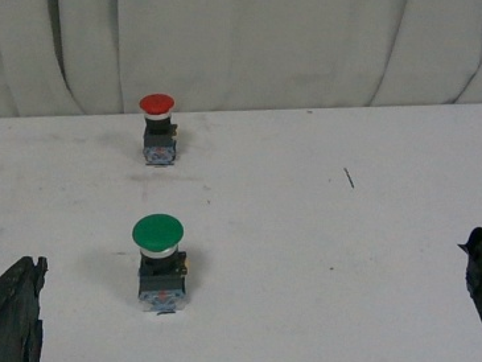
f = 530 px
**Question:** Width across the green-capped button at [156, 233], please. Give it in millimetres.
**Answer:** 37

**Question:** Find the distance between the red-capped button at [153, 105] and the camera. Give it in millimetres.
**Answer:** 570

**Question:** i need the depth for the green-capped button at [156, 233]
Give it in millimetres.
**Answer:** 389

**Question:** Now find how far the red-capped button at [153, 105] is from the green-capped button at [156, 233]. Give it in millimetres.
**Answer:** 211

